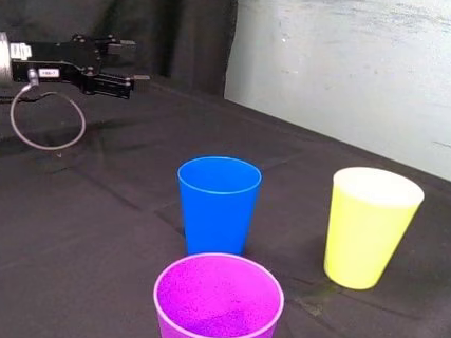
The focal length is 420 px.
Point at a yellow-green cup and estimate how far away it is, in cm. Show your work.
Location: (355, 258)
Opposite edges: (367, 288), (380, 170)
Span in the image = √((380 − 367)² + (288 − 170)²) = 119 px
Real span ≈ 9.4 cm
Depth = focal length × real span ÷ span in the image = 420 × 9.4 ÷ 119 = 33.2 cm
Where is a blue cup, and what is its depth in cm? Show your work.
Location: (222, 223)
Opposite edges: (182, 205), (255, 205)
Span in the image = 255 − 182 = 73 px
Real span ≈ 5.5 cm
Depth = focal length × real span ÷ span in the image = 420 × 5.5 ÷ 73 = 31.6 cm
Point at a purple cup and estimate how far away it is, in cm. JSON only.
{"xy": [220, 302], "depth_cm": 24.7}
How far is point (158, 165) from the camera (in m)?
0.518
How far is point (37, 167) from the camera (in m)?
0.505
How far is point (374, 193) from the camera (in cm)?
33.4
